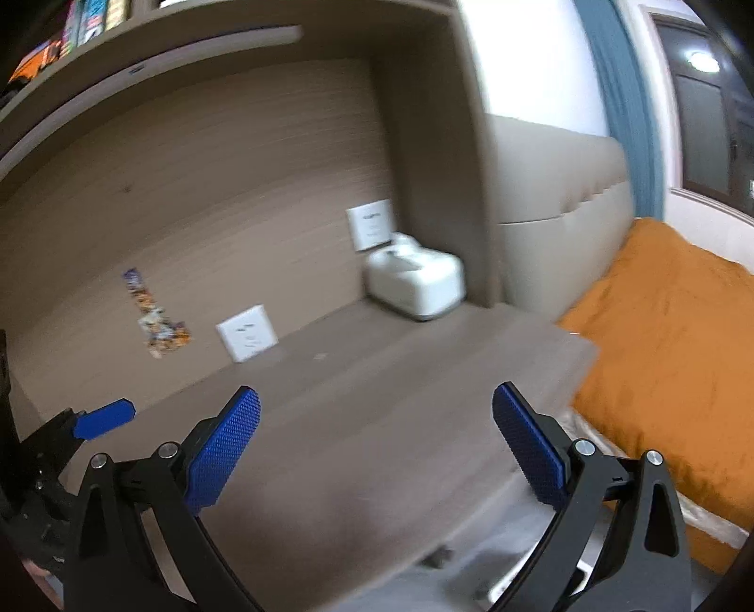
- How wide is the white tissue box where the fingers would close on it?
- 117 millimeters
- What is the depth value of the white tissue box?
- 450 millimeters
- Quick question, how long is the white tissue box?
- 192 millimeters
